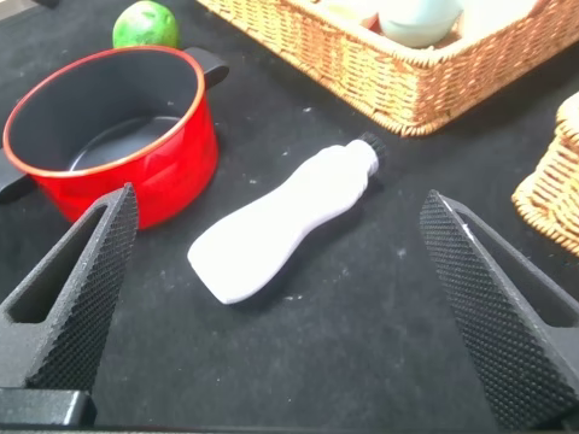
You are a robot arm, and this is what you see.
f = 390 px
[request] Given the bottle at 281,223 and the surface at 366,86, return the one farther from the camera.
[reply] The surface at 366,86
[request] Using depth, how far is the bottle at 281,223 from the surface at 59,76? In cm, please.
[reply] 22.3cm
[request] Does the surface at 59,76 or the surface at 294,58 sit farther from the camera?
[reply] The surface at 294,58
